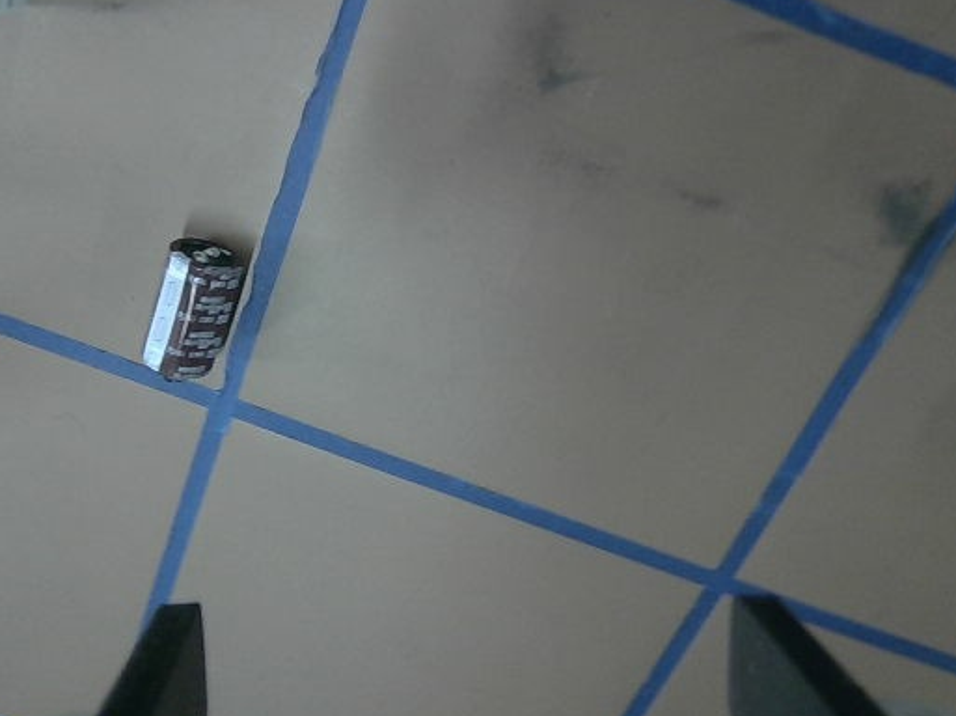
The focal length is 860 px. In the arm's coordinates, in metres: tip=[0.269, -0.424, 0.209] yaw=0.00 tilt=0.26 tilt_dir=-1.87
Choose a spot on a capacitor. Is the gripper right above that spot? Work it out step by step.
Capacitor: at (204, 271)
Where the gripper would land: (461, 275)
Error right in the picture ≈ -0.100 m
Error up in the picture ≈ 0.009 m
Picture right, in the arm's axes = (cos(yaw), sin(yaw)) = (cos(0.00), sin(0.00)) = (1.000, 0.000)
Picture up, in the arm's axes = (-sin(yaw), cos(yaw)) = (0.000, 1.000)
Move = error right × picture right + error up × picture up = -0.100 × (1.000, 0.000) + 0.009 × (0.000, 1.000) = (-0.100, 0.009) m
Target = tip + move = (0.269, -0.424) + (-0.100, 0.009) = (0.169, -0.415) m
Distance to move = √((-0.100)² + 0.009²) = 0.100 m
Lined up (within 0.02 m)? 0.100 ≥ 0.02, so no
